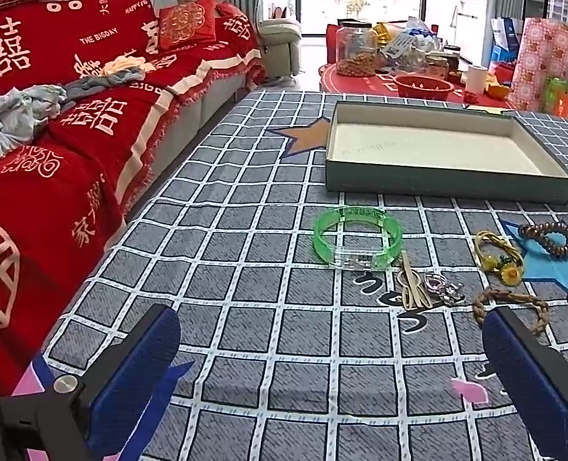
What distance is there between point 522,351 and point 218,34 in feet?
7.824

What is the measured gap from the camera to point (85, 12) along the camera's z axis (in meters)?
1.397

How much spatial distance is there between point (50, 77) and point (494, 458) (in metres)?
1.707

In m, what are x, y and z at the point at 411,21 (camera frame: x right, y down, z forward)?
(0.568, -0.959, 1.388)

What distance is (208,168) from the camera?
0.431m

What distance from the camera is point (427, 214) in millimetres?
328

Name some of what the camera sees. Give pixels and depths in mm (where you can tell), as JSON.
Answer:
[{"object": "small sunflower", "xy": [501, 259], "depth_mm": 253}, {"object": "brown coiled hair tie", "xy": [550, 239]}, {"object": "red wedding cover", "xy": [58, 191], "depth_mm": 723}, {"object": "glossy green plastic bangle", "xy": [357, 237]}, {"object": "grey checked tablecloth", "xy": [325, 417], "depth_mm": 182}, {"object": "tan braided rope ring", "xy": [510, 307]}]

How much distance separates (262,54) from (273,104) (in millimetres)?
2092

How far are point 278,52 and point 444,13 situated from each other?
3.050m

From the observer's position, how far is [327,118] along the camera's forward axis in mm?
553

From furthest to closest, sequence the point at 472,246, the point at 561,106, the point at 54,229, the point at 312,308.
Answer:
1. the point at 561,106
2. the point at 54,229
3. the point at 472,246
4. the point at 312,308

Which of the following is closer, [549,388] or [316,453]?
[549,388]

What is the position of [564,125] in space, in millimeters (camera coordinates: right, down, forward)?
(553, -202, 537)

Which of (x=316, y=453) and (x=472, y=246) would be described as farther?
(x=472, y=246)

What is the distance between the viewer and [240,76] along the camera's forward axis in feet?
7.100

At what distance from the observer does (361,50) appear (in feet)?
4.423

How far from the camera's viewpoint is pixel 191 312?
9.95 inches

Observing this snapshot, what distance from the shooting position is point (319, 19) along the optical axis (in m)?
4.245
